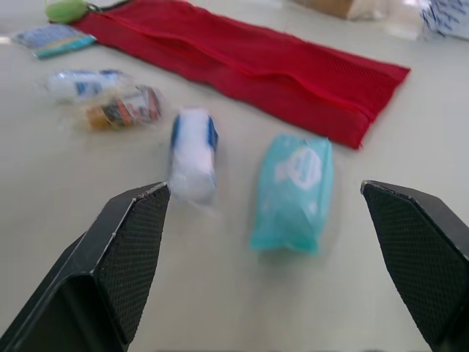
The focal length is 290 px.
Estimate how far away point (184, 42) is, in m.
0.346
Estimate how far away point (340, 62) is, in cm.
34.7
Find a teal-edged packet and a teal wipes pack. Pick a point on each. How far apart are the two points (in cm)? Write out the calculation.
Teal-edged packet: pixel (47, 40), depth: about 37.6 cm
Teal wipes pack: pixel (297, 171), depth: about 18.9 cm
Gap in the image plane: about 34.1 cm
Depth gap = 37.6 - 18.9 = 18.7 cm
Total distance = sqrt(gap in the image plane^2 + depth gap^2) = sqrt(34.1^2 + 18.7^2) = 38.9 cm
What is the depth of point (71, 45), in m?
0.376
